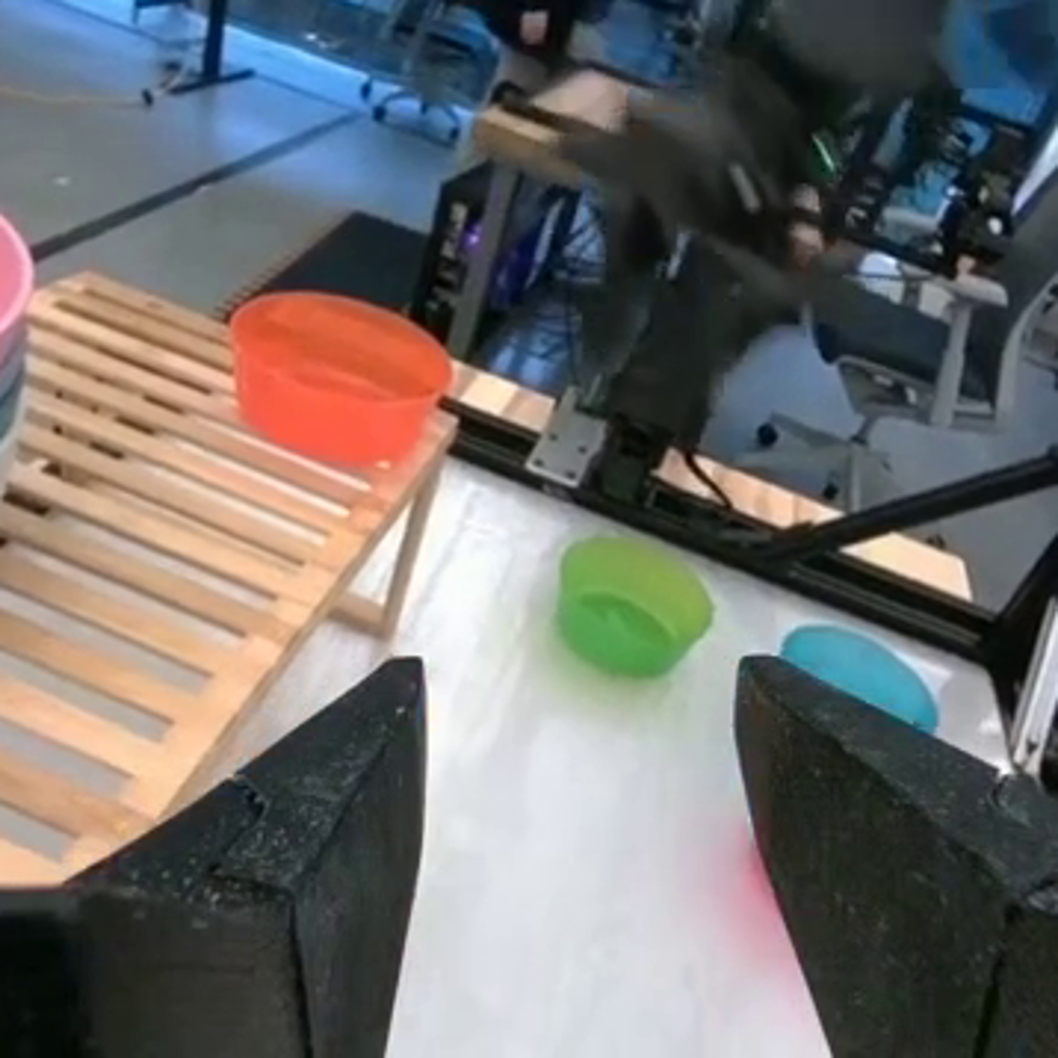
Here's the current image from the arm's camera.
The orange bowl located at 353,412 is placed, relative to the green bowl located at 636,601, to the left in this shot.
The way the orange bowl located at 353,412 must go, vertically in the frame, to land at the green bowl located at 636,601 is down.
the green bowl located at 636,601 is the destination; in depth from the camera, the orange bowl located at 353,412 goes farther
